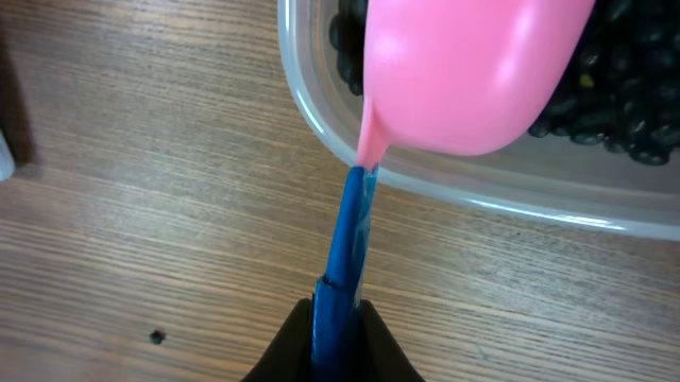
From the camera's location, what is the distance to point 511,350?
0.709ft

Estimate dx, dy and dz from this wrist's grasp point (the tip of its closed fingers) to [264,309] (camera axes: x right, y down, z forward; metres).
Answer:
(-0.048, 0.045, 0.135)

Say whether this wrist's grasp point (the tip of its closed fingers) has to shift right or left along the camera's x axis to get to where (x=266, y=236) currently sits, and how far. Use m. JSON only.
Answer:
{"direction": "left", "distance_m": 0.041}

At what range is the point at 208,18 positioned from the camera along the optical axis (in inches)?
6.02

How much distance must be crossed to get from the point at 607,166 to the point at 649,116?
0.06 m

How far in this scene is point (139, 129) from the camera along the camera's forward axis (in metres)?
0.18

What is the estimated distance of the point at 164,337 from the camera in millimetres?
259

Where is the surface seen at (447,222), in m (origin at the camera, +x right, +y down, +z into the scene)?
(0.059, 0.017, 0.182)

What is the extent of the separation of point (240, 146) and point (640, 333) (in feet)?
0.82

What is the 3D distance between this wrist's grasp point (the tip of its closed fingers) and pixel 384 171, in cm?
4.2

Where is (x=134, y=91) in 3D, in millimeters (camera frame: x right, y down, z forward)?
(-102, -50, 173)

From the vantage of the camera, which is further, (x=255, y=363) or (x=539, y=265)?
(x=255, y=363)

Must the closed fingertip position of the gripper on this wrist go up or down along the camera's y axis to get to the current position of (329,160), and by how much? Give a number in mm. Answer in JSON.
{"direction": "up", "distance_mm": 50}

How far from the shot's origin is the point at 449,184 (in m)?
0.10

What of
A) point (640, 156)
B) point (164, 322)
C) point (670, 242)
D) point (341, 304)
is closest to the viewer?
point (341, 304)

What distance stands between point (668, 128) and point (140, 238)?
25.7cm

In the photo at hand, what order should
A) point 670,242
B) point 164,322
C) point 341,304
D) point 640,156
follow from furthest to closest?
point 164,322
point 670,242
point 640,156
point 341,304

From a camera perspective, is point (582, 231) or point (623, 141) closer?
point (623, 141)

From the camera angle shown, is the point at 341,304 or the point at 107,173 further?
the point at 107,173

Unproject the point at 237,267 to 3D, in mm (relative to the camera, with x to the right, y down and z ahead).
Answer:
(-62, 49, 217)

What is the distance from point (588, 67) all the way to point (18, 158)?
28.7 centimetres

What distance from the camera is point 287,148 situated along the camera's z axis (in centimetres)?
17.5

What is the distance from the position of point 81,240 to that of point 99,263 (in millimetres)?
20

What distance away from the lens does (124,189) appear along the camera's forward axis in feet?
0.66

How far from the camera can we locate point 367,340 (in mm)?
70

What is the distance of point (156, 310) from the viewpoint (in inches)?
9.68

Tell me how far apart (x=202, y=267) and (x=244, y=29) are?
0.482 ft
